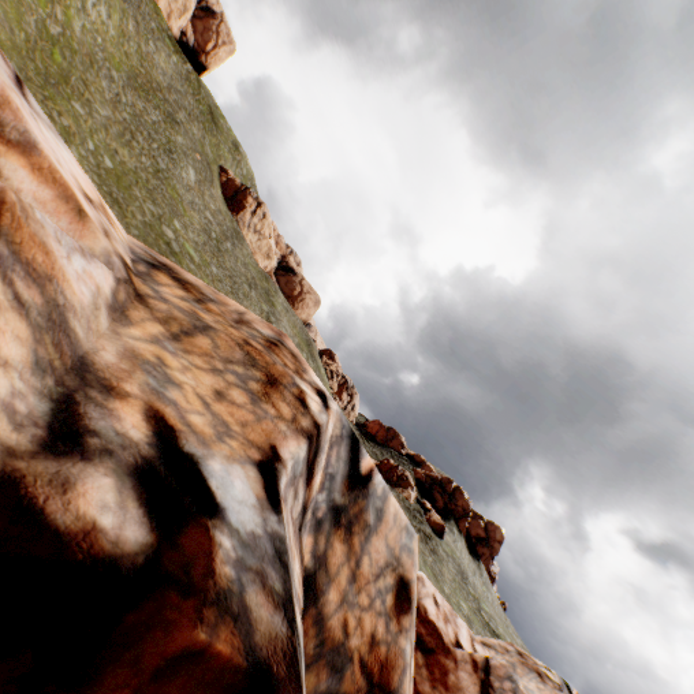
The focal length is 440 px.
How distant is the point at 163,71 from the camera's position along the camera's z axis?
5590 cm

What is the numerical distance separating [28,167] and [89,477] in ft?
8.78

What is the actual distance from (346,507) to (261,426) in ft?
8.12

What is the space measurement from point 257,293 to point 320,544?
42681mm

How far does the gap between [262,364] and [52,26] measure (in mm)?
34675

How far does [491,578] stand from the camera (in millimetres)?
69384

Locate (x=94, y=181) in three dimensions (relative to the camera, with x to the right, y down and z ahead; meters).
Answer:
(-14.53, -9.55, 25.05)

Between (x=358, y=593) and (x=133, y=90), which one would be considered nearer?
(x=358, y=593)

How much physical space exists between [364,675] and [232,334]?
465cm

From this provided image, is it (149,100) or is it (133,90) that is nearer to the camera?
(133,90)

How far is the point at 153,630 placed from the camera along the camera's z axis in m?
2.29

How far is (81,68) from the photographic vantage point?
3023 centimetres

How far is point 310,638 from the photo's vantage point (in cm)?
516

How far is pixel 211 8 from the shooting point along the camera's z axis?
237 feet

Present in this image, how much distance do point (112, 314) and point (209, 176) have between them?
188 ft

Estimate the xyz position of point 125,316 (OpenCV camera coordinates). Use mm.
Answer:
(-1995, -277, 3904)

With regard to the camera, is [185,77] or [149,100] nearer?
[149,100]

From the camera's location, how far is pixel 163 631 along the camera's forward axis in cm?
232

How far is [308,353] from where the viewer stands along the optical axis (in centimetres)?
5420

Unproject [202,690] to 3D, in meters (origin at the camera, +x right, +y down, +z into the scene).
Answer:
(-0.80, 1.88, 2.40)

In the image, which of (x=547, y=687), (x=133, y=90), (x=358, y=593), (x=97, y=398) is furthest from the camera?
(x=133, y=90)

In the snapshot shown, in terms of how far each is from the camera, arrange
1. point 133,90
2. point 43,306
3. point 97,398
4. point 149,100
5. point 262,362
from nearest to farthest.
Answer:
point 43,306 → point 97,398 → point 262,362 → point 133,90 → point 149,100

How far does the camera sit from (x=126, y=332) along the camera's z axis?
373 cm
